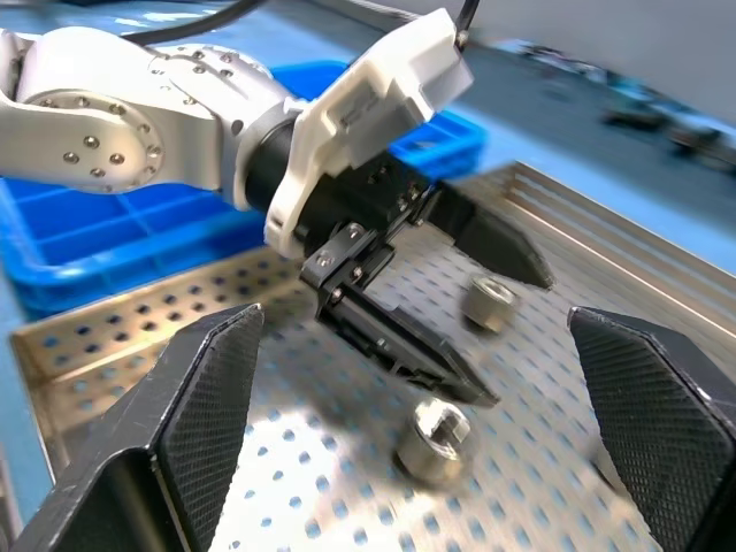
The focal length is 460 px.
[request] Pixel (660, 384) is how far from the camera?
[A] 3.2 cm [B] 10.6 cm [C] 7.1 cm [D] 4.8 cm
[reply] [C]
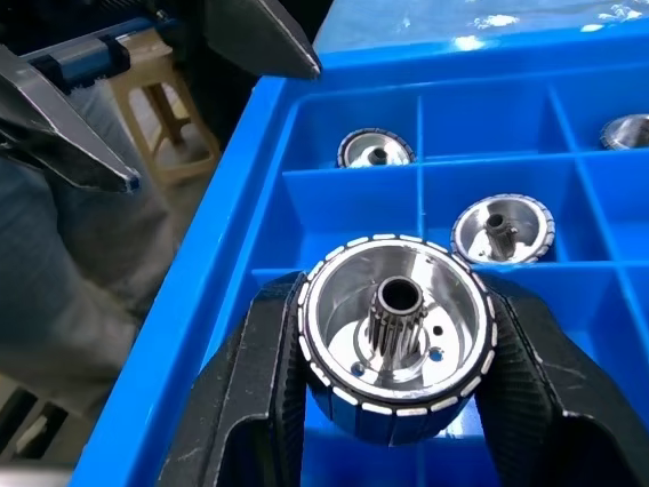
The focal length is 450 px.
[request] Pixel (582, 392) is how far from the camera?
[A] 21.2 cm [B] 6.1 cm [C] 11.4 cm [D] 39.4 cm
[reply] [B]
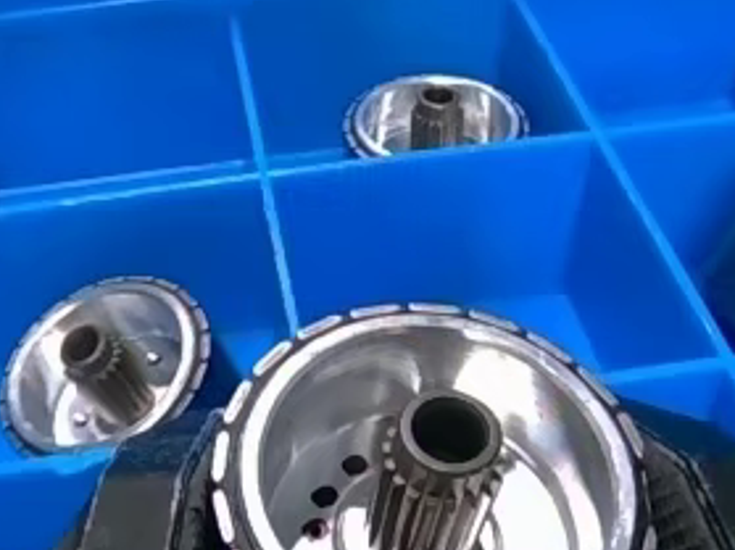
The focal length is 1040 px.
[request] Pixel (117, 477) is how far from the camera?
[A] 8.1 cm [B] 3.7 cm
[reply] [A]
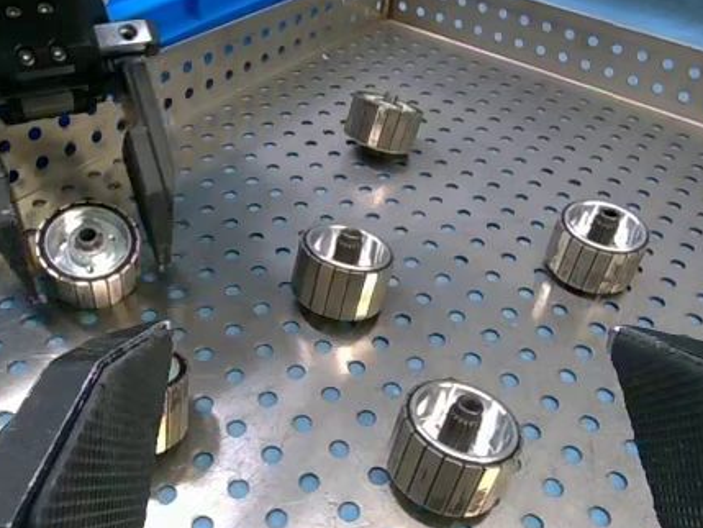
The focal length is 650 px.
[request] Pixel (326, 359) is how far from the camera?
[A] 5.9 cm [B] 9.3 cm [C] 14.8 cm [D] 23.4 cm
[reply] [D]
